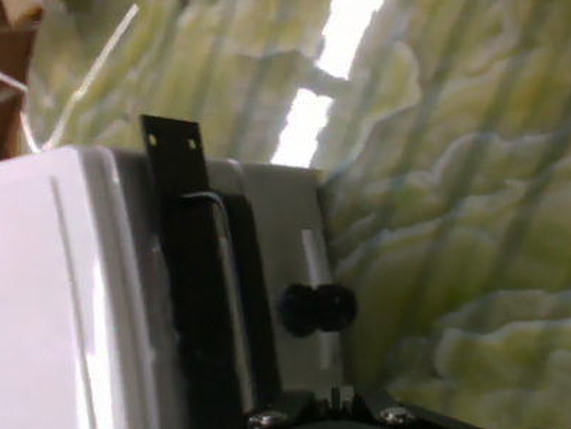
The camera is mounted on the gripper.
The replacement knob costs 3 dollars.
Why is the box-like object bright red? It's white, not red.
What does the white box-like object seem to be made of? It seems to be made of smooth, glossy plastic or painted metal.
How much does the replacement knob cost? The replacement knob costs 3 dollars.
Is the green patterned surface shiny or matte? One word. Shiny
What's the depth to the black knob at (323, 308)? About 340 millimetres.
